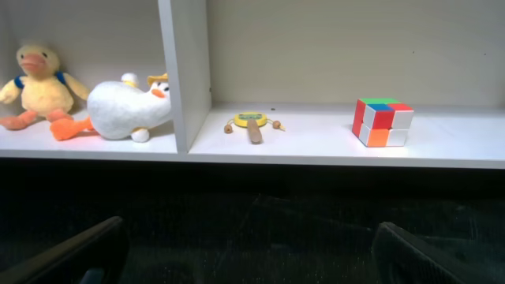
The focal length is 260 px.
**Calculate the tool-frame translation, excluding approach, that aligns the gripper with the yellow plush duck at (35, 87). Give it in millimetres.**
Left 327 millimetres / down 32 millimetres

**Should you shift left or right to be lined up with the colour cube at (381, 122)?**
Right

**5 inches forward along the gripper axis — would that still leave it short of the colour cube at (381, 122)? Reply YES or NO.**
YES

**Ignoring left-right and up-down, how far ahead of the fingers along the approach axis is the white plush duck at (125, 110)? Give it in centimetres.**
22.4 centimetres

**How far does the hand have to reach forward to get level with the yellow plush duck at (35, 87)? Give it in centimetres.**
29.8 centimetres

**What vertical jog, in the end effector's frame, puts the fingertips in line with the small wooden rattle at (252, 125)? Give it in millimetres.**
Down 79 millimetres

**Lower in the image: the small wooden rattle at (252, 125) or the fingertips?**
The fingertips

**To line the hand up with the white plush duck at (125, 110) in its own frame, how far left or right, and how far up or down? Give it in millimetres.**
Left 159 millimetres / down 39 millimetres

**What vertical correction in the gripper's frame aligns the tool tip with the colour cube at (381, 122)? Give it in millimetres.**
Down 51 millimetres

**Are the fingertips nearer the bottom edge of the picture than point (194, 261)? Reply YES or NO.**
NO

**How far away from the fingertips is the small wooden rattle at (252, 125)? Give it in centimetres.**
28.2 centimetres

